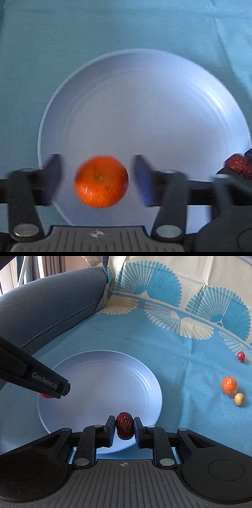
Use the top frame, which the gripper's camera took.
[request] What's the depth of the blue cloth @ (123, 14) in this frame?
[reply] From the lens, the blue cloth @ (123, 14) is about 30.0 cm away.
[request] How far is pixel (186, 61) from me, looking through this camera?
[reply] Pixel (186, 61) appears at a camera distance of 24.6 cm.
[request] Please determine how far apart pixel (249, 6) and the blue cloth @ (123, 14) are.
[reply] The 3D distance between pixel (249, 6) and the blue cloth @ (123, 14) comes to 23.1 cm.
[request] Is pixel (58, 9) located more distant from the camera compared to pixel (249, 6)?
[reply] no
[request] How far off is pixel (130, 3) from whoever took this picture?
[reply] The camera is separated from pixel (130, 3) by 31.1 cm.
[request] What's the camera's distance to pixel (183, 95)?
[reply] Along the camera's viewing axis, pixel (183, 95) is 24.8 cm out.
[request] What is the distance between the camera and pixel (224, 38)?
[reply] Measured from the camera, pixel (224, 38) is 30.4 cm away.
